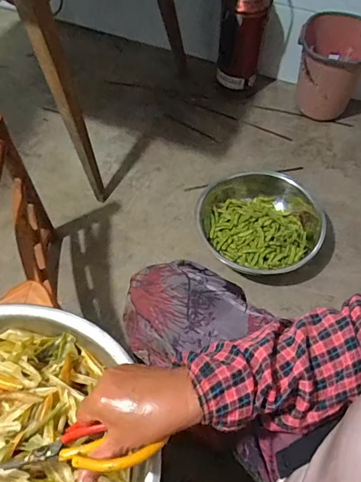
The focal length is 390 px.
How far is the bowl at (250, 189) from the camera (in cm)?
110.0
